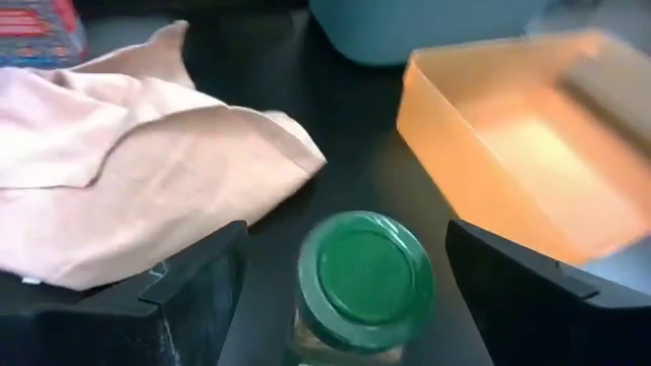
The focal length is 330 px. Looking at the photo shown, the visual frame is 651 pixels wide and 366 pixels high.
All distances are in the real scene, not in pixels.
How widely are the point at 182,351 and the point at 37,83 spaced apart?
9.25 inches

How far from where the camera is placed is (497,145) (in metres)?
0.31

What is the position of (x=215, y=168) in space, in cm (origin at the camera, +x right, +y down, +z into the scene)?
(-6.2, -0.8, 18.9)

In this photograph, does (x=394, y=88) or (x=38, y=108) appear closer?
(x=38, y=108)

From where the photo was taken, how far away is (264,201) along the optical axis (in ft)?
0.69

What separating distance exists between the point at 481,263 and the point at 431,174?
186mm

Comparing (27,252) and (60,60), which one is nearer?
(27,252)

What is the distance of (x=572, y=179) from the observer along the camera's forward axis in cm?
29.8

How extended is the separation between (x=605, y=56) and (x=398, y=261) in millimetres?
398

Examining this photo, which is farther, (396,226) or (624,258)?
(624,258)

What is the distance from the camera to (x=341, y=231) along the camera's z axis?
0.359 ft

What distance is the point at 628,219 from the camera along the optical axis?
0.28m

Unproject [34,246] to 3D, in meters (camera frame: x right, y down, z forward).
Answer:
(-0.150, 0.034, 0.169)

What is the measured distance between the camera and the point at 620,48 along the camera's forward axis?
1.095 ft

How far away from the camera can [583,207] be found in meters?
0.28

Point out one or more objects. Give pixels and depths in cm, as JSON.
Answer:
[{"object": "green-capped jar", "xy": [365, 280], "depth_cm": 10.1}]

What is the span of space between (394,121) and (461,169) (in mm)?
100

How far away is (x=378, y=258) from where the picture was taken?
10.6 cm
